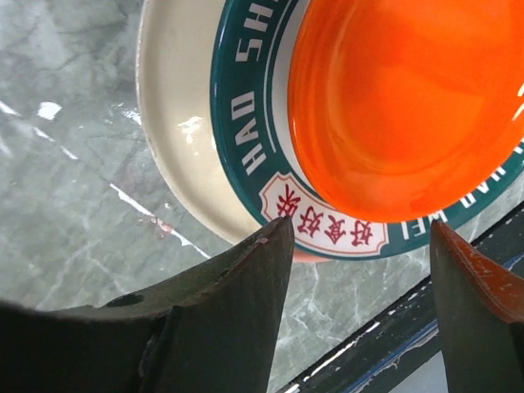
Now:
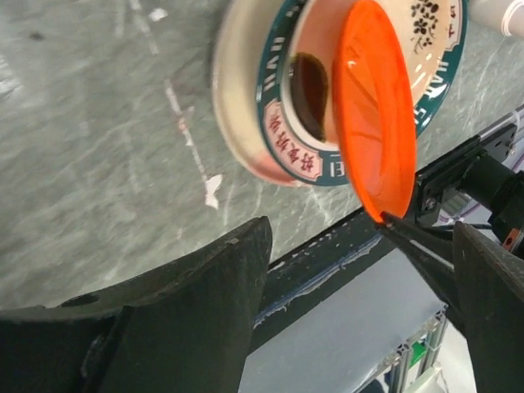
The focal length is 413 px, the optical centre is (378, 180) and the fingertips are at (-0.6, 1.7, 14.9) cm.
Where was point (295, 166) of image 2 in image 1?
[342, 243]
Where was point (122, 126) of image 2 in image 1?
[81, 250]
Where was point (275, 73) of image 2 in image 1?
[261, 143]
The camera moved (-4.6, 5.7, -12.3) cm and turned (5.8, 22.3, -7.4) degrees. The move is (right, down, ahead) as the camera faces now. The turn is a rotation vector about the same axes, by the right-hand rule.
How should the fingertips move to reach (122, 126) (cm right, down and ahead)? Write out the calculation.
Match in image 1: (81, 250)
Lens distortion: small
Without the rotation = (81, 250) rotated by (-5.8, -22.3, 7.4) degrees = (-315, 269)
Shift in x = -315 - 122 = -437 px
Pixels from centre = -315 - 378 = -693 px
Depth = (focal length * move right - pixels from centre * move ahead) / shift = (413 * (-4.6) - (-693) * (-12.3)) / (-437) = (-1899.8 - 8523.9) / (-437) = -10423.7 / (-437) = 23.9 cm
Right of the camera ≈ -15.0 cm
Down from the camera ≈ -3.2 cm
From the fingertips = (right, down, depth) - fingertips = (-15.0, -3.2, 23.9) - (-0.6, 1.7, 14.9) = (-14.4, -4.9, 9.0) cm
Is that point where the fingertips would close? no
